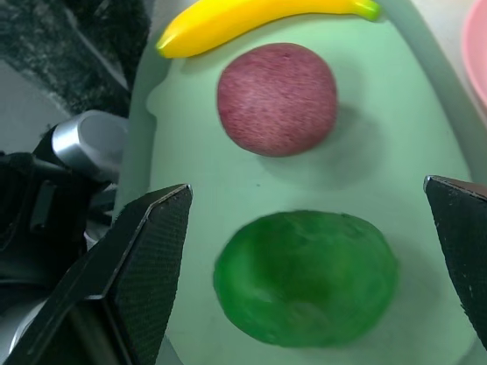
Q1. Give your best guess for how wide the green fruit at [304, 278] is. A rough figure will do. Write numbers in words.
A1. sixty-six millimetres

